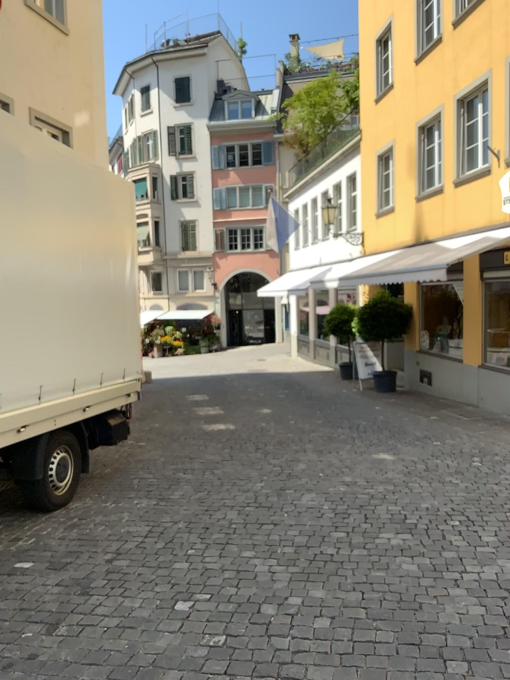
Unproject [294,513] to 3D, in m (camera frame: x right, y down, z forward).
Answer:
(0.31, 1.38, 4.51)

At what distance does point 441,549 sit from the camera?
12.0ft

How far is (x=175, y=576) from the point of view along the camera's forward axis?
135 inches

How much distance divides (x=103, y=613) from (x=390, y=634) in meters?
1.48

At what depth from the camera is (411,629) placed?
106 inches

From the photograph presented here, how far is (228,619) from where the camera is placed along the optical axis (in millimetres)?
2875

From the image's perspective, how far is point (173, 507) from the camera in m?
4.80

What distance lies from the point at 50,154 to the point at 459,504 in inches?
173

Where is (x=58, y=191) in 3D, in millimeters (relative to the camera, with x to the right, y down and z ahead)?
(-1689, -1254, 4887)

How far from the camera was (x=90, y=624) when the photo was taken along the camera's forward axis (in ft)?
9.57

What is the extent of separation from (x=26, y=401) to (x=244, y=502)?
1.94 meters

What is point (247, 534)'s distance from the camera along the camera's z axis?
408cm

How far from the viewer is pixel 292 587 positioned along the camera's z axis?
3.20 meters

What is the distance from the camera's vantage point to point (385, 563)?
3.48 metres

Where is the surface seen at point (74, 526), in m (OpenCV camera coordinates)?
(-1.41, 1.46, 4.44)
